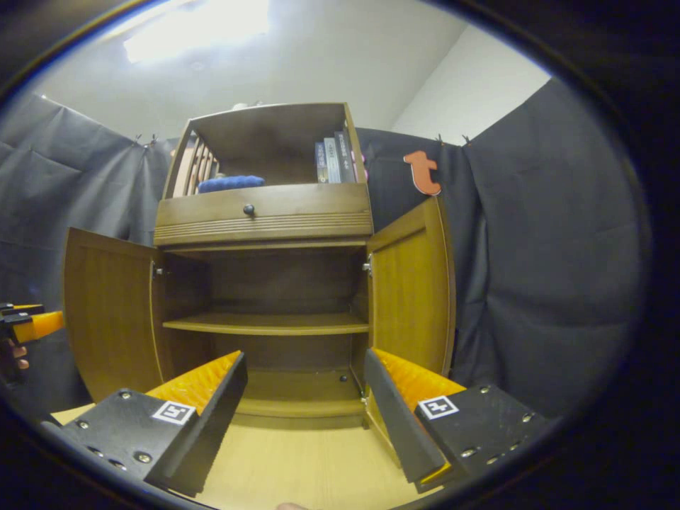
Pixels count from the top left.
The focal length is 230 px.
The distance of the shoe cabinet located at <273, 297> from the spot at <316, 137> is about 772 mm.
The actual distance between the spot at <128, 148> and the spot at <272, 108> is close to 751 mm.
The camera is separated from the shoe cabinet located at <273, 297> by 827 mm.
The spot at <316, 137> lies at roughly 851 mm from the camera.
The spot at <131, 195> has a depth from the camera of 673 mm.
Comparing the spot at <427, 150> and the spot at <239, 140>, the more distant object is the spot at <427, 150>.
The spot at <128, 148> appears at a camera distance of 611 mm.
